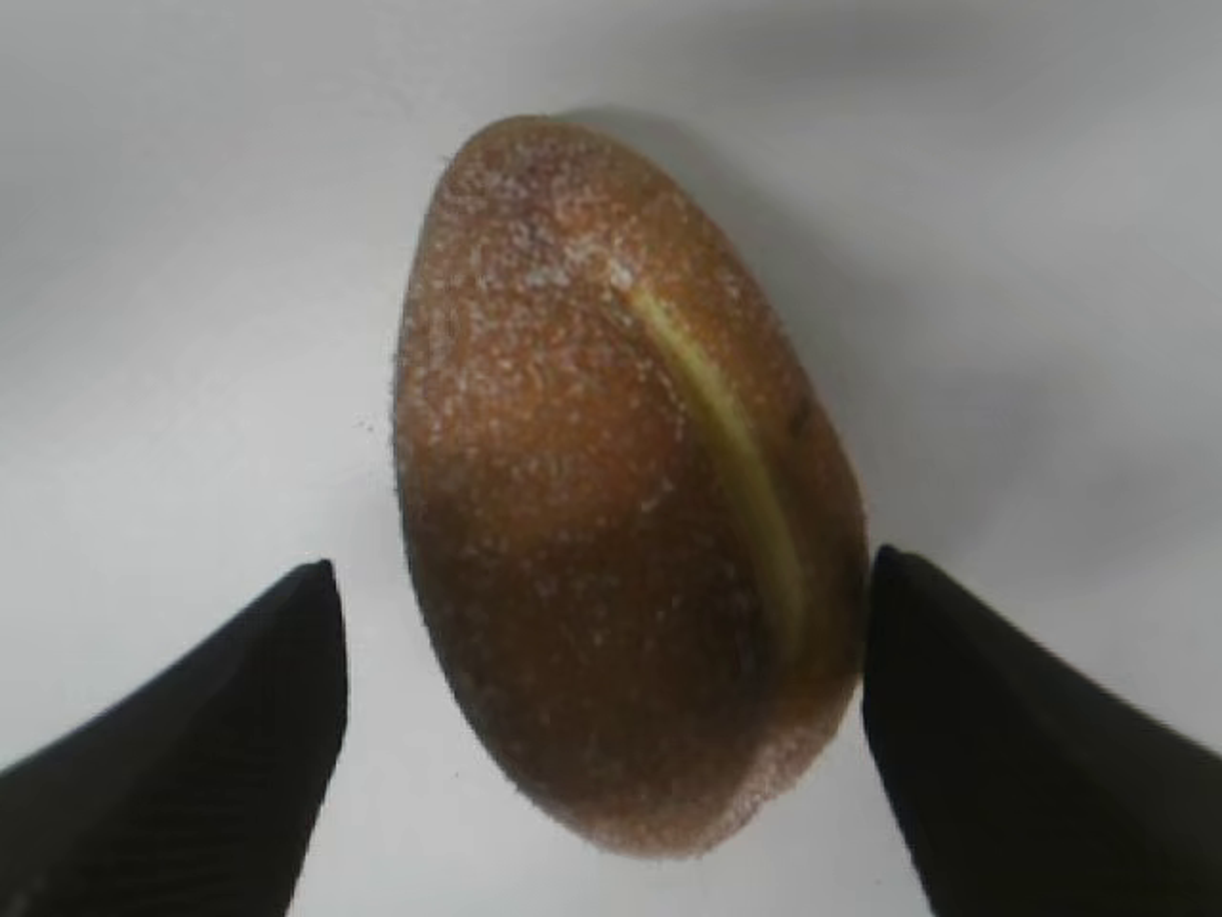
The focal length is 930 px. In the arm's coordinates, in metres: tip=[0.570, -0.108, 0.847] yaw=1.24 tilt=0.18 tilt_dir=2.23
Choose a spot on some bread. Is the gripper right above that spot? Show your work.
Bread: pixel (611, 516)
Where the gripper would land: (606, 620)
Offset right in the picture ≈ 0.000 m
Offset up in the picture ≈ 0.016 m
Picture right, in the arm's axes = (cos(yaw), sin(yaw)) = (cos(1.24), sin(1.24)) = (0.325, 0.946)
Picture up, in the arm's axes = (-sin(yaw), cos(yaw)) = (-0.946, 0.325)
Move = offset right × picture right + offset up × picture up = 0.000 × (0.325, 0.946) + 0.016 × (-0.946, 0.325) = (-0.015, 0.005) m
Goal = tip + move = (0.570, -0.108) + (-0.015, 0.005) = (0.555, -0.103) m
Length of the move = √((-0.015)² + 0.005²) = 0.016 m
Lined up (within 0.02 m)? 0.016 < 0.02, so yes
